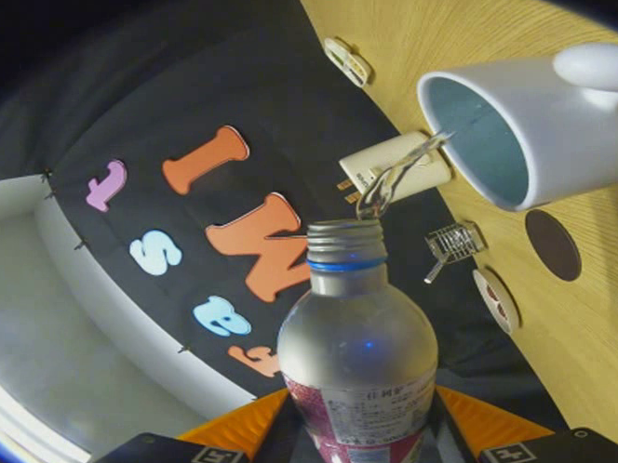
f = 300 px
Input: i need the depth for the bottle seen at (358, 355)
a. 0.24 m
b. 0.17 m
c. 0.09 m
d. 0.12 m
Output: c.
Input: In this picture, how far from the camera is pixel (194, 134)?
a. 0.77 m
b. 1.45 m
Output: a.
Input: quick check: pixel (251, 111) or pixel (370, 382) closer to cam?
a. pixel (370, 382)
b. pixel (251, 111)
Output: a.
Input: So how far away from us is pixel (245, 82) in this picture?
a. 0.71 m
b. 0.34 m
Output: a.
Input: What's the distance to pixel (460, 318) from the camera position?
a. 1.09 m
b. 1.93 m
Output: a.
Input: What is the distance between the camera and pixel (371, 158)?
a. 0.93 m
b. 0.49 m
Output: b.
Input: Estimate the distance between the camera and pixel (337, 118).
a. 0.35 m
b. 0.76 m
c. 0.16 m
d. 1.63 m
Output: b.
